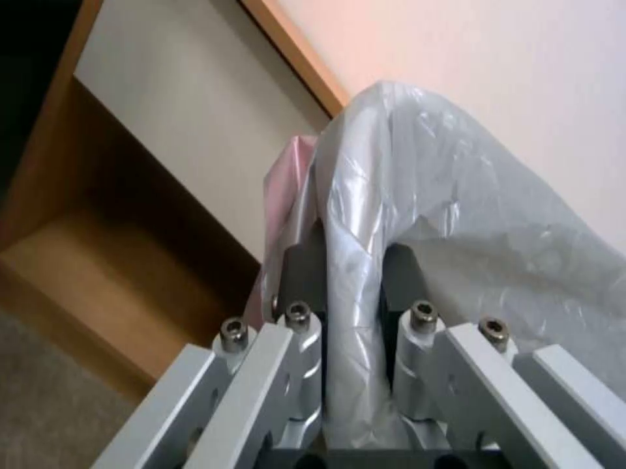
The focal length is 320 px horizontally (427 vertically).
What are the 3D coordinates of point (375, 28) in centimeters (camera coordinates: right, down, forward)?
(11.8, -29.4, 60.0)

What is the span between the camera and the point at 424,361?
0.292 feet

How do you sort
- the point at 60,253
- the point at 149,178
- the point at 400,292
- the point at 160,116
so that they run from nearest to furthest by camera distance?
the point at 400,292
the point at 160,116
the point at 60,253
the point at 149,178

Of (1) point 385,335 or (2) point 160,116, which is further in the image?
(2) point 160,116

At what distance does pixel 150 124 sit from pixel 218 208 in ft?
0.324

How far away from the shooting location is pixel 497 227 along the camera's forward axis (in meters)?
0.150

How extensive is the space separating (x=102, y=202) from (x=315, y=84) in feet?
1.458

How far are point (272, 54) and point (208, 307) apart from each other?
400mm

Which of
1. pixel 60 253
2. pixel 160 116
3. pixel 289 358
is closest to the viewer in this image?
pixel 289 358

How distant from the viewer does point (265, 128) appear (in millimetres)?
334

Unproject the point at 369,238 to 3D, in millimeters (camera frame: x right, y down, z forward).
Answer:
(19, 1, 109)

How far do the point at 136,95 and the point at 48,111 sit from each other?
0.097 meters

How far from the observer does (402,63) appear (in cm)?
62.0

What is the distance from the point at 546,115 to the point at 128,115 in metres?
0.745

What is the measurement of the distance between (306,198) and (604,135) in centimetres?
80.5

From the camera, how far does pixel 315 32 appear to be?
60.4 centimetres

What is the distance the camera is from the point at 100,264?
0.483 metres

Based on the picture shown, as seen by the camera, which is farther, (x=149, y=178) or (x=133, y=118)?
(x=149, y=178)

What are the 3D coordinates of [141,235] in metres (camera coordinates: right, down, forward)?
(-0.308, 0.000, 0.569)

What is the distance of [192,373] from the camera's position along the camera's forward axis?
77 mm

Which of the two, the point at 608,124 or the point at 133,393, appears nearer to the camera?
the point at 133,393

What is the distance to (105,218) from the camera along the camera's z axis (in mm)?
534

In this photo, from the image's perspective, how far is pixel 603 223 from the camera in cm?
71.4
